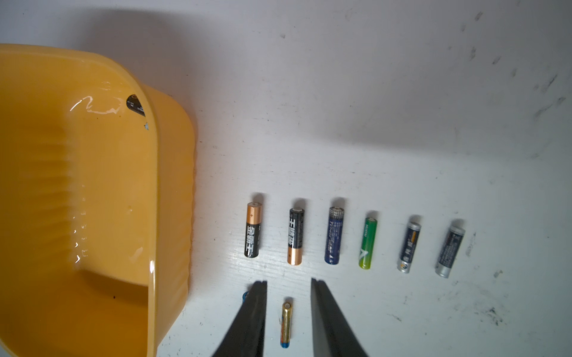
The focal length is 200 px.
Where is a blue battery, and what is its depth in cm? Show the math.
Location: (336, 212)
Opposite edges: (331, 264), (337, 207)
Span in pixels = √((337 - 331)² + (264 - 207)²) = 57 px
Actual span ≈ 4.9 cm
Distance from the camera = focal length × actual span / span in pixels = 200 × 4.9 / 57 = 17.2 cm
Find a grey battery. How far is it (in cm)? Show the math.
Location: (455, 234)
Opposite edges: (440, 276), (458, 227)
Span in pixels = √((458 - 440)² + (276 - 227)²) = 52 px
Actual span ≈ 4.2 cm
Distance from the camera = focal length × actual span / span in pixels = 200 × 4.2 / 52 = 16.2 cm
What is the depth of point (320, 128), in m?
0.177
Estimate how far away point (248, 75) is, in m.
0.179
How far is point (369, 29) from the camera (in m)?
0.162
